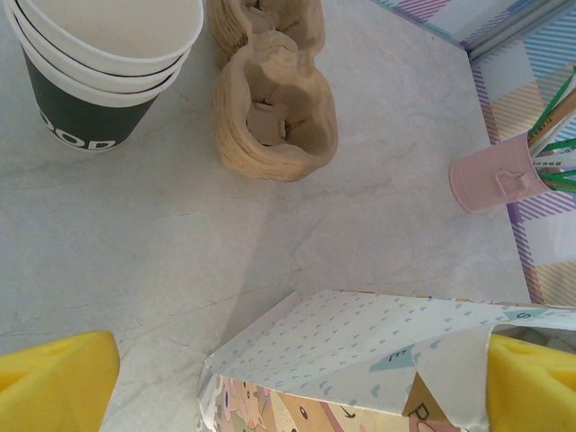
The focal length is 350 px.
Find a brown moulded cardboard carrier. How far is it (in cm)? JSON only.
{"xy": [274, 112], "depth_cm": 33.9}
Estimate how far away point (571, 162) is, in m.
0.435
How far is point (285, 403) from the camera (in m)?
0.155
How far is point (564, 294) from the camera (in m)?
0.633
